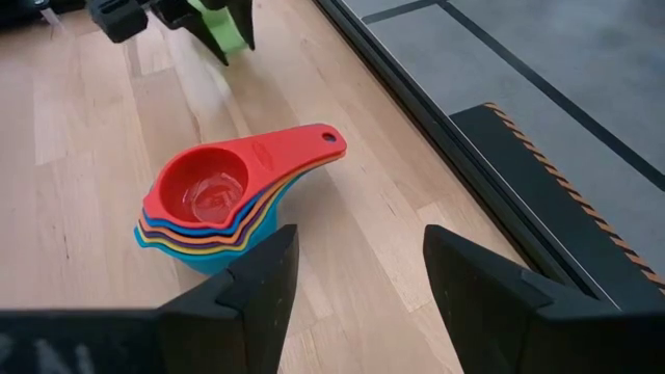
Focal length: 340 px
In camera coordinates, the point at <531, 255> has a depth of 25 cm.
In camera coordinates, the point at <328, 137> has a depth of 25 cm.
In camera coordinates, the point at <43, 28> has a depth of 41 cm.
In camera coordinates, the point at <234, 345> has a depth of 5 cm.
In camera coordinates, the point at <301, 38> has a depth of 40 cm.
In camera coordinates, the point at <528, 78> has a depth of 162 cm.
